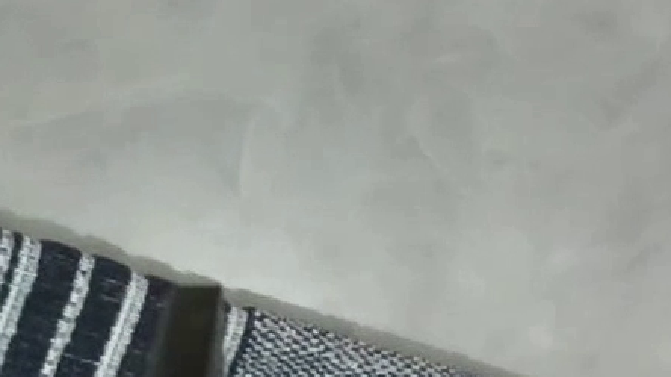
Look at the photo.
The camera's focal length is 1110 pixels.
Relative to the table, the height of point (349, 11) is 0 cm.
